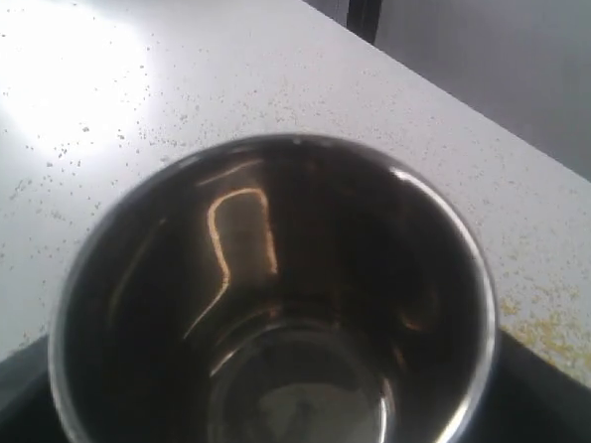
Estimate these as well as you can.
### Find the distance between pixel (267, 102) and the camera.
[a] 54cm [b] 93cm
a

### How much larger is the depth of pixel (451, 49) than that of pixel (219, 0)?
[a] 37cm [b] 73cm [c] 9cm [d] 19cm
a

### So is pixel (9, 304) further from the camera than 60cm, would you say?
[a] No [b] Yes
a

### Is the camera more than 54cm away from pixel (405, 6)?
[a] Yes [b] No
a

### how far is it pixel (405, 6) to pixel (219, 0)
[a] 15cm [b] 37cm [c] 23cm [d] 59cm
d

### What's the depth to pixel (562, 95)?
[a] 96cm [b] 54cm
a

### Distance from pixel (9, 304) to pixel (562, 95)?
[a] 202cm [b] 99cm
b

